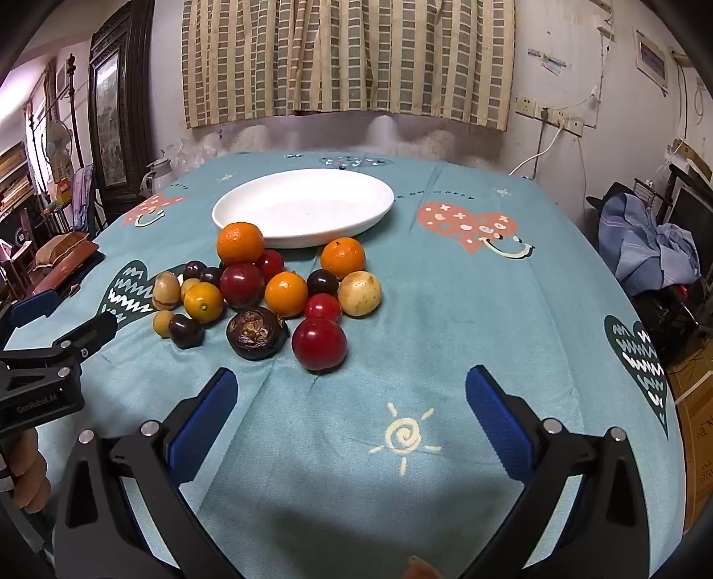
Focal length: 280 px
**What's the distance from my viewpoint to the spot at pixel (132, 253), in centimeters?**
31.1 centimeters

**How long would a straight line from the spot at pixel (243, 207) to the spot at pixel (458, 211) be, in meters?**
0.334 meters

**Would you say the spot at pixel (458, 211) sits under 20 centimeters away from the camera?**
no

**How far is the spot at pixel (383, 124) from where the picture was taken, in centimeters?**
98.1 centimeters

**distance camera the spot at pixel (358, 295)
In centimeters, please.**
22.3 centimeters

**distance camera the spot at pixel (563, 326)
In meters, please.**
0.213 meters

